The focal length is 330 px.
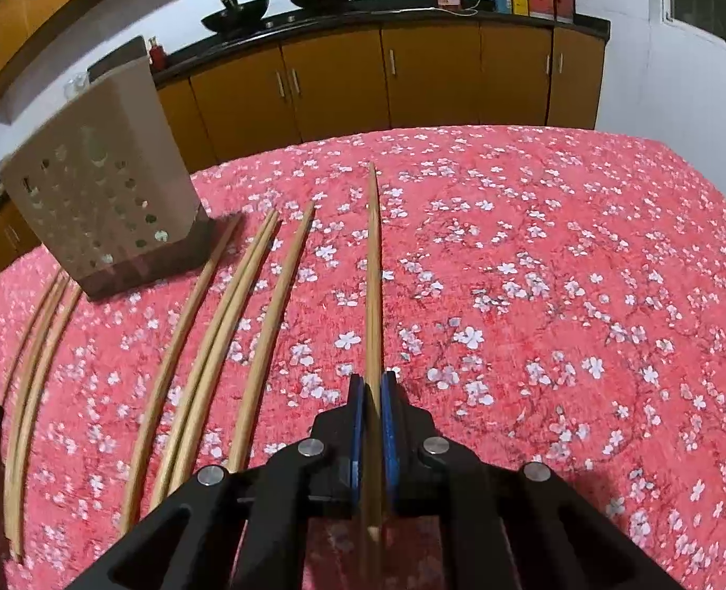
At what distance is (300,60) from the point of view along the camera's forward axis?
0.982 metres

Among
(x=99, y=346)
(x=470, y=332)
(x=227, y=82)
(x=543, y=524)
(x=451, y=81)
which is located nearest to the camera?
(x=543, y=524)

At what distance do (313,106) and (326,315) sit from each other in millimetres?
1253

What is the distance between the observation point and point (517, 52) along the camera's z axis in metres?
1.003

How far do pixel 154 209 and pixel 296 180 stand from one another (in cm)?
12.6

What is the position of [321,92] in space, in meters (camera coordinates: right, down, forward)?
(-0.167, -0.800, 1.097)

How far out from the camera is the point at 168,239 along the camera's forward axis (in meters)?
0.187

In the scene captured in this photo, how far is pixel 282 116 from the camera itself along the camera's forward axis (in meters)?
1.143

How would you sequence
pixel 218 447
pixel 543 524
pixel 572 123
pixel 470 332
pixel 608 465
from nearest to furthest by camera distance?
pixel 543 524 → pixel 608 465 → pixel 218 447 → pixel 470 332 → pixel 572 123

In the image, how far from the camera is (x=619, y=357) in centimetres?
11.9

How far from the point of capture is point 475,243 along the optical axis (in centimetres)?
18.4

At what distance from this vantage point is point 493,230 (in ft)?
0.622

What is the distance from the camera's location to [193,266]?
20.5cm

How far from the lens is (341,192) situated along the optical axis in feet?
0.777

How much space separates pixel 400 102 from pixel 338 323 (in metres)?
1.309

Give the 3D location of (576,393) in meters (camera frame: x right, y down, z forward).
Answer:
(0.092, 0.042, 0.113)

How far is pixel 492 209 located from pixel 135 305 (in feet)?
0.847

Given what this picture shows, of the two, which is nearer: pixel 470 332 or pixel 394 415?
pixel 394 415

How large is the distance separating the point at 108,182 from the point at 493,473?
23.2 cm

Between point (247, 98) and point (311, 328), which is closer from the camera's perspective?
point (311, 328)

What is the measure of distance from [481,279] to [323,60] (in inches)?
48.63

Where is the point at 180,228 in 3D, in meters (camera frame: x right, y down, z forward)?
(-0.120, -0.044, 0.186)

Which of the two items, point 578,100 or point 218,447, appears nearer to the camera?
point 218,447
